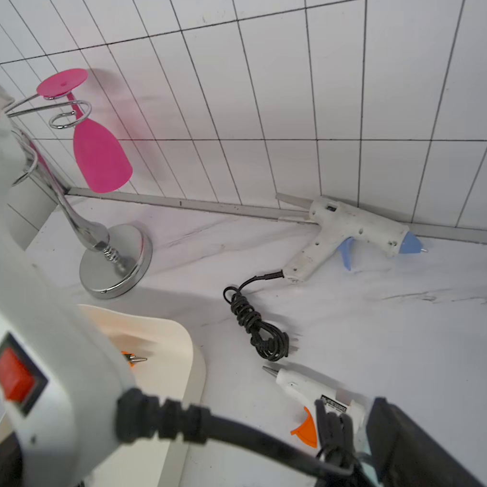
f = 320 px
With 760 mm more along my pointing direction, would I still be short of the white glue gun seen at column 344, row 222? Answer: no
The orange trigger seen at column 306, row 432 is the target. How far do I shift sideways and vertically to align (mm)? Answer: Go 97 mm to the right and 274 mm down.
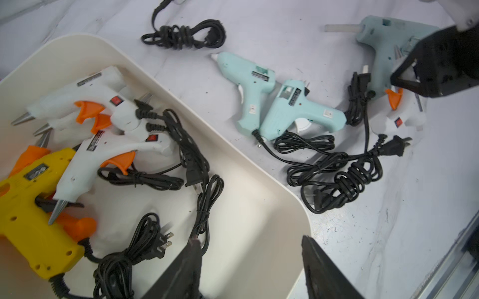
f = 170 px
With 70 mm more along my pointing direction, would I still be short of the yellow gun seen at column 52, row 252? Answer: no
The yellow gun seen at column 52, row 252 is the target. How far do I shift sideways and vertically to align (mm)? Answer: Go 189 mm to the left and 70 mm down.
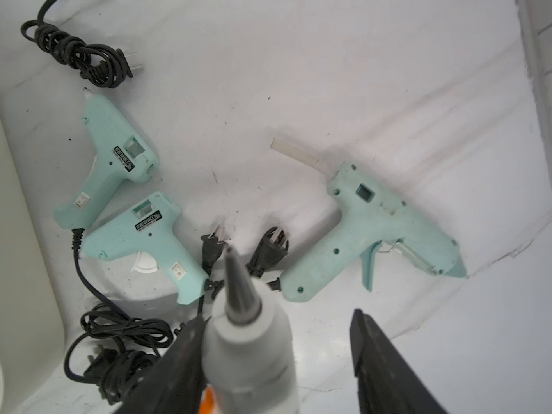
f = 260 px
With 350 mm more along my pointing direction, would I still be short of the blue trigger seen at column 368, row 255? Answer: no
